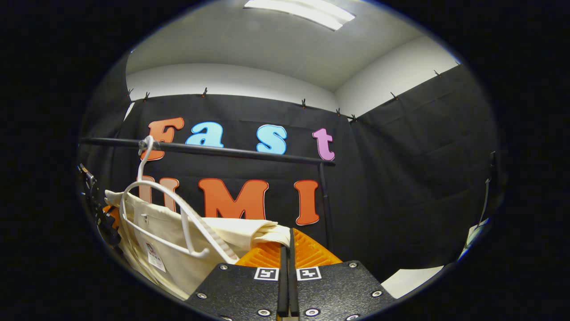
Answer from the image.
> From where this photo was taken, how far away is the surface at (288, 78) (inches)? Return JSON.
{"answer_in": 78.1}
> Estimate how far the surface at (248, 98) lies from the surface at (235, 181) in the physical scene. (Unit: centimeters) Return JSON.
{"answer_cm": 73.3}
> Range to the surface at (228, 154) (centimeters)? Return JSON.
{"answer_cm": 25.5}
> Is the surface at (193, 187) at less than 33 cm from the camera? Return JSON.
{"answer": false}
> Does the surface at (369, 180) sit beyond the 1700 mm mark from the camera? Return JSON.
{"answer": false}
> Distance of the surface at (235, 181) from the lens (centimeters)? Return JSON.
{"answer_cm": 74.7}
